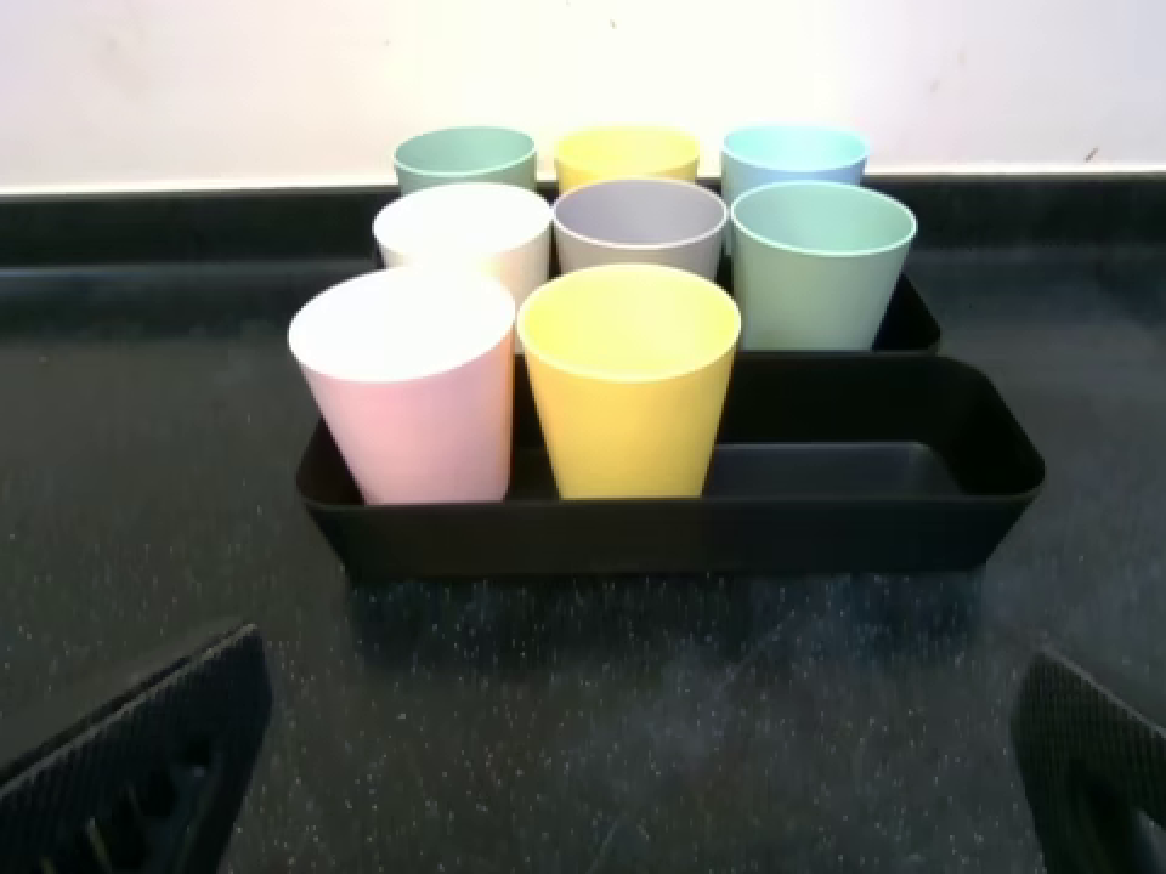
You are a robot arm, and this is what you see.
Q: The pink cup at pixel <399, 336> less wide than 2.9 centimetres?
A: no
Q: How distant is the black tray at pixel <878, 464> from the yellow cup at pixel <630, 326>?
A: around 12.6 centimetres
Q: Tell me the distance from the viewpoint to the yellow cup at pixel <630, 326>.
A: around 29.9 centimetres
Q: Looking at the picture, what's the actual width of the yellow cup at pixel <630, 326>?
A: around 6.4 centimetres
